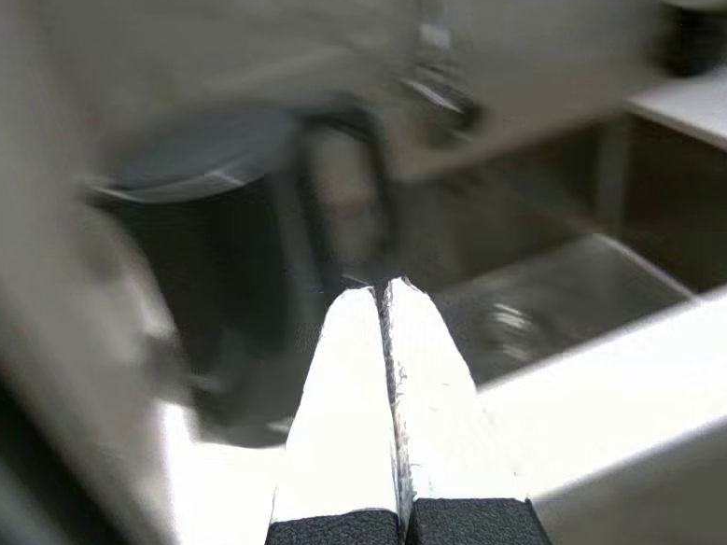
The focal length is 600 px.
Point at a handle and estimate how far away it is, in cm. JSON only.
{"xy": [338, 114], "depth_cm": 39.4}
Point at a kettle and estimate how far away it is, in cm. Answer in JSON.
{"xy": [209, 191], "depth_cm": 34.1}
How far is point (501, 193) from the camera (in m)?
0.835
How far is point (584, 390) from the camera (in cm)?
45.2
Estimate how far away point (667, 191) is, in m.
0.793
